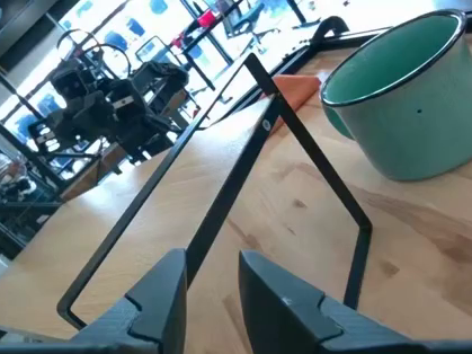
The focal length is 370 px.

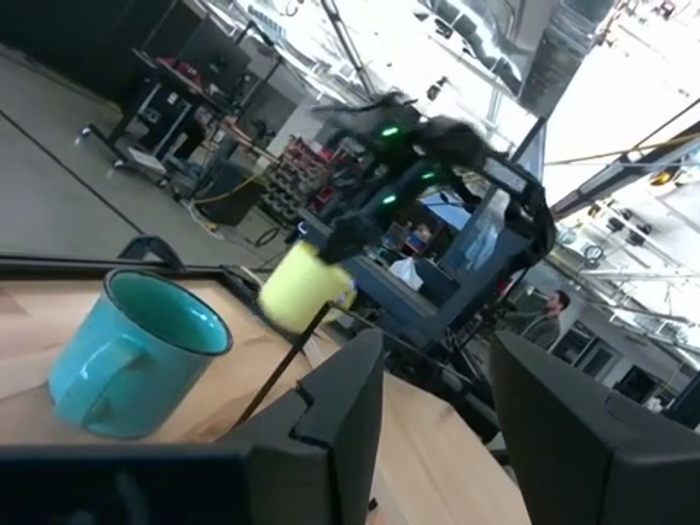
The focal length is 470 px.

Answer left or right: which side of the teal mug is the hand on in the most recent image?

right

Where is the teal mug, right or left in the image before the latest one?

right

